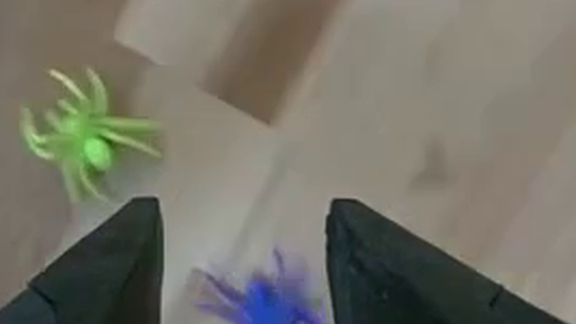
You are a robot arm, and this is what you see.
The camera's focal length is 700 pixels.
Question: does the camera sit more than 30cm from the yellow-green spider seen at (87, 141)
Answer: No.

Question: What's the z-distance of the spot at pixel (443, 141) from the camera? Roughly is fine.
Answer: Approx. 17cm.

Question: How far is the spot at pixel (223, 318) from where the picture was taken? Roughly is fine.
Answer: Approx. 18cm.

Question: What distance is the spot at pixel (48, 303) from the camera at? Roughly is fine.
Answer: Approx. 7cm.

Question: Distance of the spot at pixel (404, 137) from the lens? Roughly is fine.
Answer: Approx. 17cm.

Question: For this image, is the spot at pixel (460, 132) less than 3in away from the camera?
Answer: No.

